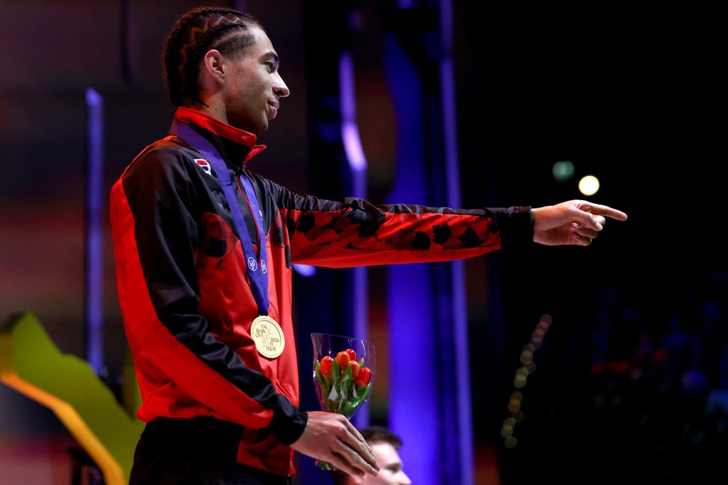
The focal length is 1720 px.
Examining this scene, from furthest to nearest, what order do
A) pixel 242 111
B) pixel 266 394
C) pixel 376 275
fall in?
pixel 376 275 → pixel 242 111 → pixel 266 394

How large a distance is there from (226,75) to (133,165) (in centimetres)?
47

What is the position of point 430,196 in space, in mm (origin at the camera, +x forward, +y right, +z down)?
(10672, 411, -285)

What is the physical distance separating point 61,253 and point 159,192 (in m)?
3.89

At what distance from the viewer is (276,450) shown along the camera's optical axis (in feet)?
10.5

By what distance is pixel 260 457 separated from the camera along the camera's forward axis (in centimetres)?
315

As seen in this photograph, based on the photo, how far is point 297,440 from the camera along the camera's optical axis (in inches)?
118

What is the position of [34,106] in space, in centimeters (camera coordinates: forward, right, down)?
(673, -129, -53)

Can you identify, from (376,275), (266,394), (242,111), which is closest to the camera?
(266,394)

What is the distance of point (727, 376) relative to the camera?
542 inches

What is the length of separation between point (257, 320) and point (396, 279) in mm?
7162

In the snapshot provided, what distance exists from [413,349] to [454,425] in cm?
52

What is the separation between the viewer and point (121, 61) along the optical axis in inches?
300

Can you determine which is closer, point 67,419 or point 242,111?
point 242,111

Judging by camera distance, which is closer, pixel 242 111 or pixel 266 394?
pixel 266 394

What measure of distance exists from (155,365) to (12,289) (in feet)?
11.5

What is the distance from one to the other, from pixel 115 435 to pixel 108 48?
1756mm

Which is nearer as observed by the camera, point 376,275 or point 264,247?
point 264,247

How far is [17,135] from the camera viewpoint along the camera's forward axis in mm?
6576

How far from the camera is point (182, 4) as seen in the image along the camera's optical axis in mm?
8115

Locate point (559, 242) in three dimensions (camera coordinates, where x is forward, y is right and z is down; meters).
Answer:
(4.18, 0.47, 0.00)

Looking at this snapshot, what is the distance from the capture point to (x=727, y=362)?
1391cm

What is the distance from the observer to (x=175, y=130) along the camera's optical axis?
3568 mm
